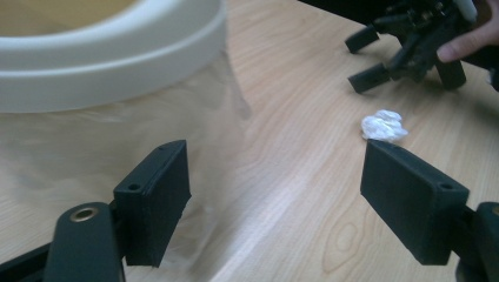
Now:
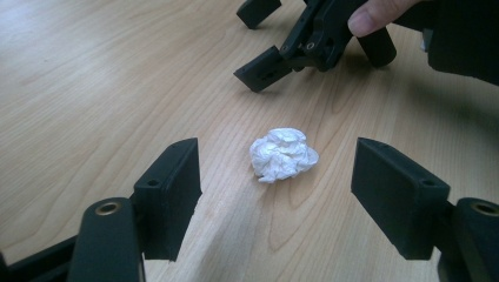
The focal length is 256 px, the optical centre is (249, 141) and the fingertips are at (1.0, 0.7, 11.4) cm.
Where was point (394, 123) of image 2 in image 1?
[460, 130]
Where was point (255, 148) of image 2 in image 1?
[368, 120]
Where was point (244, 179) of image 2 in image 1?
[355, 140]
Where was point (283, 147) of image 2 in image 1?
[386, 121]
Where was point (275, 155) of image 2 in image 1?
[380, 125]
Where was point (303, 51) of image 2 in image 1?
[403, 66]
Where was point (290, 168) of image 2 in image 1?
[391, 133]
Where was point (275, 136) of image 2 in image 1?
[383, 113]
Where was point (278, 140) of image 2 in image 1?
[384, 116]
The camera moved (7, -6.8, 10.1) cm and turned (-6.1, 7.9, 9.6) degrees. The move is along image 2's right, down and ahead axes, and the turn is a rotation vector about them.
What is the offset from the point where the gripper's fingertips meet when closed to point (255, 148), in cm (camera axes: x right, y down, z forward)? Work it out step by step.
Match in image 1: (368, 120)
Lens distortion: small
Without the rotation = (368, 120) rotated by (6.1, -7.9, -9.6) degrees = (322, 78)
Disparity in y = 78 − 148 = -70 px
Pixels from centre = 78 − 141 = -63 px
Depth = (focal length × move down − pixels from centre × move ahead) ÷ disparity = (256 × (-6.8) − (-63) × 10.1) ÷ (-70) = (-1740.8 − (-636.3)) ÷ (-70) = -1104.5 ÷ (-70) = 15.8 cm
Right of the camera = (x − centre x) × depth ÷ focal length = (255 − 249) × 15.8 ÷ 256 = 0.4 cm
Down from the camera = (y − centre y) × depth ÷ focal length = (148 − 141) × 15.8 ÷ 256 = 0.4 cm
Offset = (right, down, depth) − fingertips = (0.4, 0.4, 15.8) − (1.0, 0.7, 11.4) = (-0.6, -0.3, 4.4) cm
Between the fingers? no
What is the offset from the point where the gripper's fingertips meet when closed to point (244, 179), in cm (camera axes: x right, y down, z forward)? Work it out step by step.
Match in image 1: (355, 140)
Lens distortion: small
Without the rotation = (355, 140) rotated by (6.1, -7.9, -9.6) degrees = (313, 99)
Disparity in y = 99 − 179 = -80 px
Pixels from centre = 99 − 141 = -42 px
Depth = (focal length × move down − pixels from centre × move ahead) ÷ disparity = (256 × (-6.8) − (-42) × 10.1) ÷ (-80) = (-1740.8 − (-424.2)) ÷ (-80) = -1316.6 ÷ (-80) = 16.5 cm
Right of the camera = (x − centre x) × depth ÷ focal length = (244 − 249) × 16.5 ÷ 256 = -0.3 cm
Down from the camera = (y − centre y) × depth ÷ focal length = (179 − 141) × 16.5 ÷ 256 = 2.4 cm
Offset = (right, down, depth) − fingertips = (-0.3, 2.4, 16.5) − (1.0, 0.7, 11.4) = (-1.3, 1.7, 5.1) cm
Between the fingers? no
